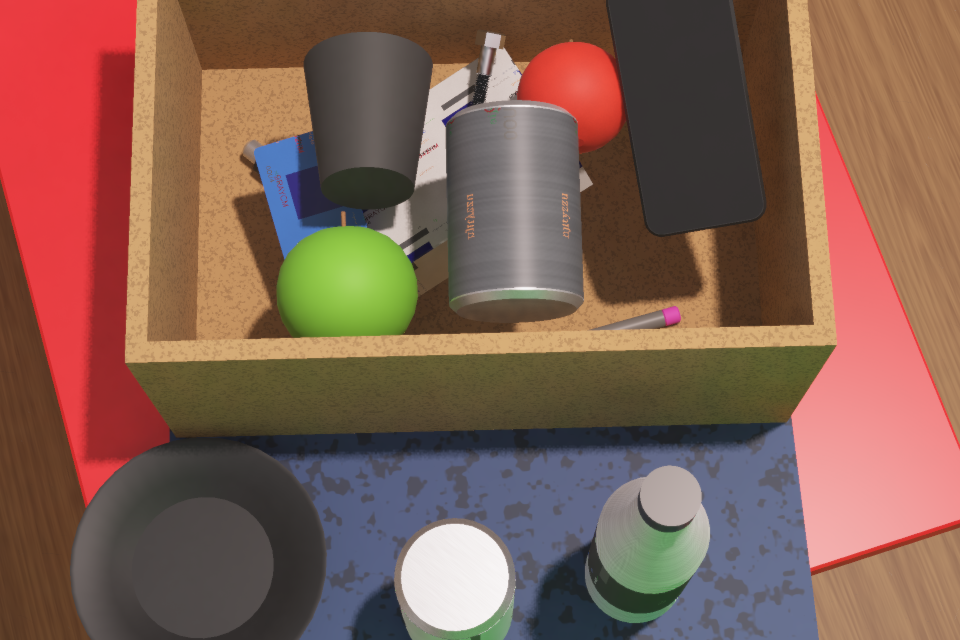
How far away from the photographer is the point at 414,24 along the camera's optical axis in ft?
3.772

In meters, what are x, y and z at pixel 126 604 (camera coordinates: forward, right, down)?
(1.096, -0.212, 0.171)

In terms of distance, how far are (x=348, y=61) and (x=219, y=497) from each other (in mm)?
281

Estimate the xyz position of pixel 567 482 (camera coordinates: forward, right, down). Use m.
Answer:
(1.125, 0.054, 0.100)

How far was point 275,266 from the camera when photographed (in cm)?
116.4

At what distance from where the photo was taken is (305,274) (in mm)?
1018

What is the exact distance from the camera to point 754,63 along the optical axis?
1.156 metres

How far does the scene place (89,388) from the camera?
1.144 m

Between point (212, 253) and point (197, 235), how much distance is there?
0.015 m

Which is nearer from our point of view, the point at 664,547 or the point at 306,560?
the point at 664,547

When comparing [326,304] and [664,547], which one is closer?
[664,547]

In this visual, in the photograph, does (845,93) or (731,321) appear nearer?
(731,321)

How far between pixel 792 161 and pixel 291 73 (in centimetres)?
35.5

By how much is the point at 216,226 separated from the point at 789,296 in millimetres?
371

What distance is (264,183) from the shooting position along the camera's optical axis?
3.620ft

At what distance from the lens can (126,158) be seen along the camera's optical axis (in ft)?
3.906

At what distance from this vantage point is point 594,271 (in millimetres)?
1163
